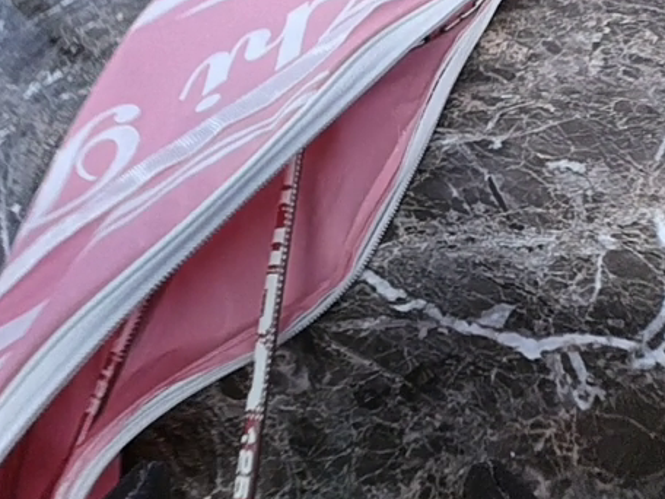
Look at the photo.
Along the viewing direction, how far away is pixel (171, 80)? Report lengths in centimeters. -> 21.4 centimeters
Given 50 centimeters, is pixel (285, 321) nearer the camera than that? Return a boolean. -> true
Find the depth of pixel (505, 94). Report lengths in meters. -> 0.205 meters
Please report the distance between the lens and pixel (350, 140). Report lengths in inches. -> 8.2 inches
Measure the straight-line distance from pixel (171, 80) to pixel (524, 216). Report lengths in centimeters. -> 16.5 centimeters
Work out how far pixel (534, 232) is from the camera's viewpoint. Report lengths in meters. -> 0.177 meters
